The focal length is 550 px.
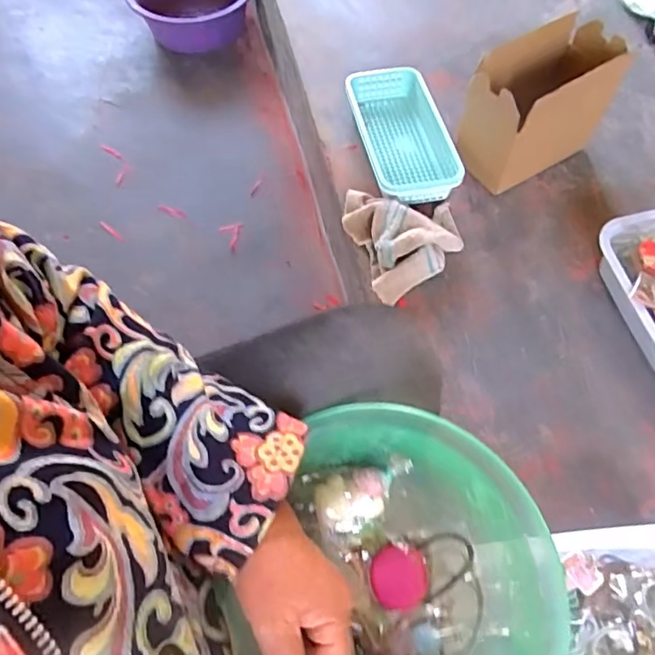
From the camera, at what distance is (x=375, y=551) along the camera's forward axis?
0.428 metres

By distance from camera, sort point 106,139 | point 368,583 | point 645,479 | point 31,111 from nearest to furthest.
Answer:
1. point 368,583
2. point 645,479
3. point 106,139
4. point 31,111

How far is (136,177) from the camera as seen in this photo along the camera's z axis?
1140 millimetres

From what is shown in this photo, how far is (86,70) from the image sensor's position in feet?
4.169

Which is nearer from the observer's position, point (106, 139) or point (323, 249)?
point (323, 249)

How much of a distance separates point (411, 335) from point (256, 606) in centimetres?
22.2

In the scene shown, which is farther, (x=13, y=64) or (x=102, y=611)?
(x=13, y=64)

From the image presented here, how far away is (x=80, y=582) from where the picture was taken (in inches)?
8.34

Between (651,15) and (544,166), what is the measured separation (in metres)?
0.443

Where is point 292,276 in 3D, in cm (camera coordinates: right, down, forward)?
(-6.4, -9.3, 100.3)

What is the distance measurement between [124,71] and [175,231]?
0.500m

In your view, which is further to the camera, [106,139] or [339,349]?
[106,139]

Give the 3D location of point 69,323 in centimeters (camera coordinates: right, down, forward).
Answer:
(-16.3, -0.3, 35.0)

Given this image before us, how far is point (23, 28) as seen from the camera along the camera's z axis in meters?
1.424

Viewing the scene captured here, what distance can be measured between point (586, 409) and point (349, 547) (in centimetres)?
41.3

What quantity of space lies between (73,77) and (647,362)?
4.350ft

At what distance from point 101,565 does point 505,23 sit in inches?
44.42

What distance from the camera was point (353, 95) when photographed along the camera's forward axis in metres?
0.889

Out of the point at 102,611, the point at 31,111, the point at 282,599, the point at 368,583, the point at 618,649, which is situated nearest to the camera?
the point at 102,611

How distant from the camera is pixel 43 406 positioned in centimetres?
23.7

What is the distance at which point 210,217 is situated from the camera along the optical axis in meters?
1.073

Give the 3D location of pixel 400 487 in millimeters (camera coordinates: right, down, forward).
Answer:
(58, 127, 444)

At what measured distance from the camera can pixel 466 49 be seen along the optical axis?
1007mm
